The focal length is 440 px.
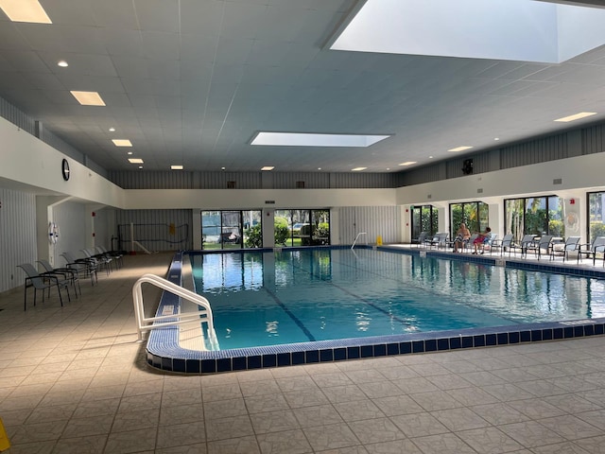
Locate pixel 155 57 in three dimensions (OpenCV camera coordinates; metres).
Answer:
(-1.98, -2.28, 5.93)

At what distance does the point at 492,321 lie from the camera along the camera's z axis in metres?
6.14

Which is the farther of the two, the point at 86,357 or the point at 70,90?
the point at 70,90

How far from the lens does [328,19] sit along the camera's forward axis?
498 centimetres

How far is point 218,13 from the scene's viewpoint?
4.76 metres

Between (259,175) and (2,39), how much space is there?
15503 mm

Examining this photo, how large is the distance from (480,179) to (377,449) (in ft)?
48.4

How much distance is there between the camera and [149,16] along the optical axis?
4766mm

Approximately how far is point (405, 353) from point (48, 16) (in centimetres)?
503

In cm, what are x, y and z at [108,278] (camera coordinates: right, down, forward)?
(-452, 120, 1026)

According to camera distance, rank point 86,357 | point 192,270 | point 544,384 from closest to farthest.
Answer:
point 544,384 → point 86,357 → point 192,270

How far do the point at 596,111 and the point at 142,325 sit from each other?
1030 cm

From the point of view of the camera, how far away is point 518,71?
6.90 m

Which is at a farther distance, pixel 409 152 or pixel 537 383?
pixel 409 152

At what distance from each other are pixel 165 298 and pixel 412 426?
5.07 meters

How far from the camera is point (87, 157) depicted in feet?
48.9

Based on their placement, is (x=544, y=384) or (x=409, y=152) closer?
(x=544, y=384)

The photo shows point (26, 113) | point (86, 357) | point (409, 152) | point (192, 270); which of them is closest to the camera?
point (86, 357)

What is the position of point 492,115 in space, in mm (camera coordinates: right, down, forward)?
(4330, -2538, 10070)

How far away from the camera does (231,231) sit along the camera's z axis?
21188 millimetres

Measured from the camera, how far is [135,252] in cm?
1928

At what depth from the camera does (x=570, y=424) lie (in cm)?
257

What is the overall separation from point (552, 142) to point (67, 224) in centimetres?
1430
